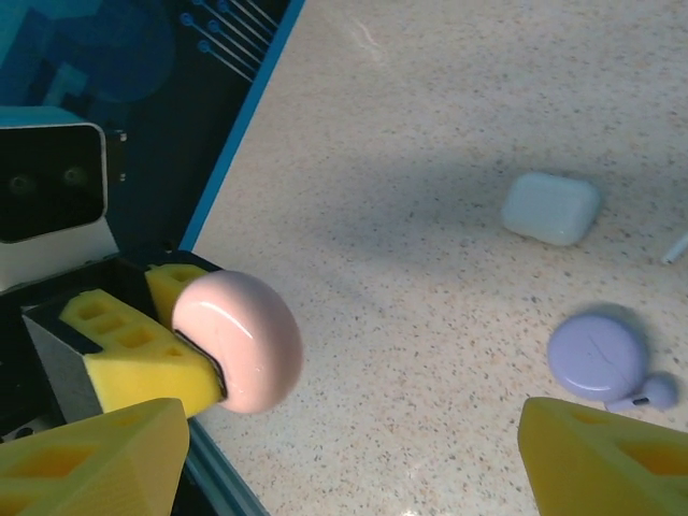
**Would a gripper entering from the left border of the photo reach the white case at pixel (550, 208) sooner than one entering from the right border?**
No

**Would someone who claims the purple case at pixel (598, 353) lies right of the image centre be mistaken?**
No

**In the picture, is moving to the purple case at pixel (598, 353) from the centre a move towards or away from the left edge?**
Away from

